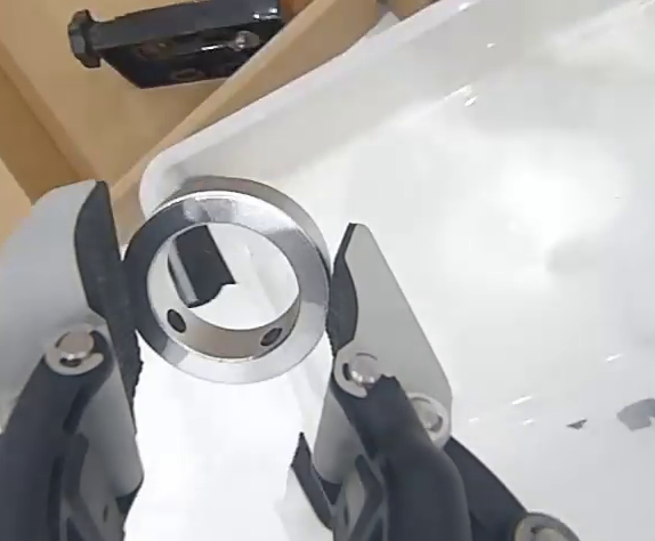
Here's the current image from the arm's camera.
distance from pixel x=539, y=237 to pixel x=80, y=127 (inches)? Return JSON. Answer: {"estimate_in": 11.3}
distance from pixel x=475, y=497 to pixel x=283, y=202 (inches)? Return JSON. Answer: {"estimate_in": 2.9}
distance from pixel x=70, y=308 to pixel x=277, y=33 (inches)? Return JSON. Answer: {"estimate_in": 9.2}
